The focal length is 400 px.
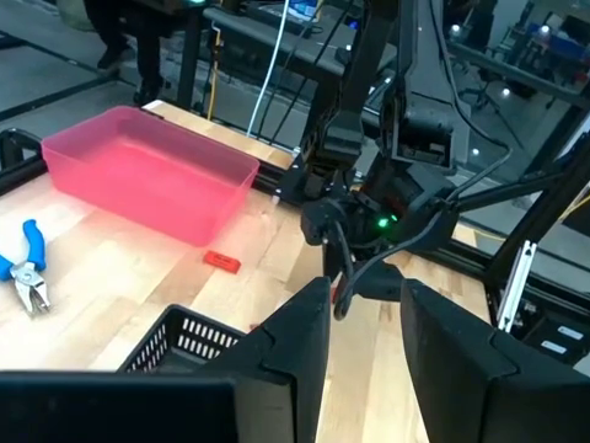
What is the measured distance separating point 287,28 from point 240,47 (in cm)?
14.2

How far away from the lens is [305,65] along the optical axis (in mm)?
1063

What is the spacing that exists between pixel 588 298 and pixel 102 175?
873 millimetres

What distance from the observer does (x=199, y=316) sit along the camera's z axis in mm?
420

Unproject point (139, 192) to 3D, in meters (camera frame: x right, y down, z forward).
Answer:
(-0.207, -0.039, 0.550)

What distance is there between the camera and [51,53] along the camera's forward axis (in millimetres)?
3019

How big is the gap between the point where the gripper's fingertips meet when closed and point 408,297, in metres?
0.017

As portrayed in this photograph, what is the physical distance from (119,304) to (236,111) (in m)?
2.824

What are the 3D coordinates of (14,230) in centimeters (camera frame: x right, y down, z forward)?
(-34.5, 1.2, 51.6)

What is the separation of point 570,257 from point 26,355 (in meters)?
3.526

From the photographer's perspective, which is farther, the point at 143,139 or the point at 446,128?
the point at 143,139

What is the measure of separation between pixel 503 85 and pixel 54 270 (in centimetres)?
386.2

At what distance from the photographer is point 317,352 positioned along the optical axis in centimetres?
7.8

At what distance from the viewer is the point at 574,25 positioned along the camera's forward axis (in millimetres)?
3050

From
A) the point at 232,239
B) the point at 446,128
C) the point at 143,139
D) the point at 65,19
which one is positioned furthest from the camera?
the point at 65,19

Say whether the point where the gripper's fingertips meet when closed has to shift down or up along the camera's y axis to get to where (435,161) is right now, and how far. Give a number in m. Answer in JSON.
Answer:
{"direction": "up", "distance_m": 0.084}

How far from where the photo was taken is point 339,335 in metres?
0.524

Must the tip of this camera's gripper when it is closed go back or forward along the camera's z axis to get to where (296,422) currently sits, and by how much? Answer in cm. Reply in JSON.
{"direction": "back", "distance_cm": 4.8}

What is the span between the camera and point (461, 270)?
0.717m

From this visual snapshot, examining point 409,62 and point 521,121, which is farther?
point 521,121

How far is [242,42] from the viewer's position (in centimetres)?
110.1

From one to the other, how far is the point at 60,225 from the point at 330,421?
419 mm

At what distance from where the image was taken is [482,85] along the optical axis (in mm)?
3501

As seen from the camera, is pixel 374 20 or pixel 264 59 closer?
pixel 374 20

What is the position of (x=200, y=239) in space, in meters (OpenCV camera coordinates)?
(-0.131, 0.025, 0.573)

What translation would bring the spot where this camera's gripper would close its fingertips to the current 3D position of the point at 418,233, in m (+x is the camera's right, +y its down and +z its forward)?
(0.102, -0.009, 0.273)

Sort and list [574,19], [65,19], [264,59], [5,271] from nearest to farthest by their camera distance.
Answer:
[5,271], [264,59], [574,19], [65,19]
